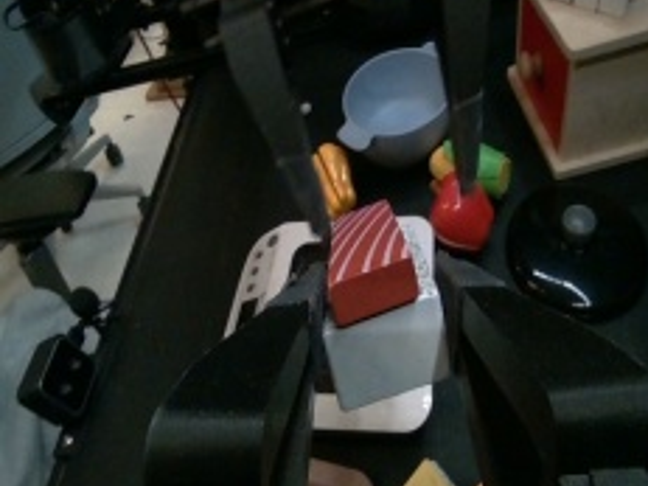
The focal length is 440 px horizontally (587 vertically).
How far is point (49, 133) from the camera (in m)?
1.221
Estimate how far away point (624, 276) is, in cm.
34.0
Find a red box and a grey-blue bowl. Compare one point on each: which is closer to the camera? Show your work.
Red box: pixel (632, 51), depth ~ 36.5 cm
Grey-blue bowl: pixel (391, 108), depth ~ 50.0 cm
Comparison: 36.5 < 50.0
Closer: red box
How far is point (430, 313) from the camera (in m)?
0.118
